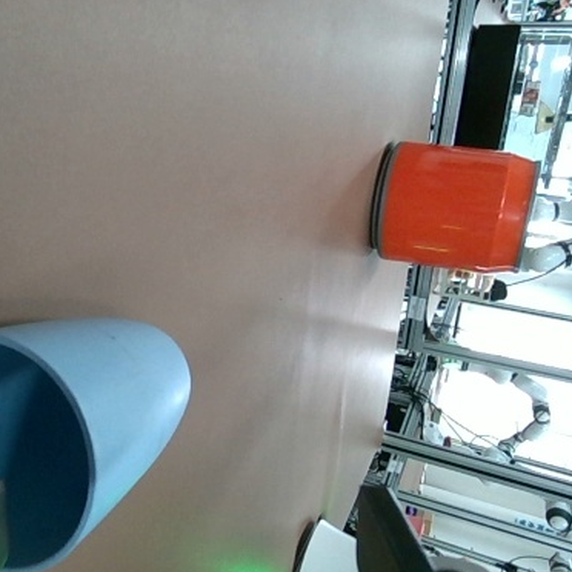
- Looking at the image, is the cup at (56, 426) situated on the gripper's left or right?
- Left, I think.
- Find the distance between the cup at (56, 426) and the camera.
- Looks like 24.5 cm.
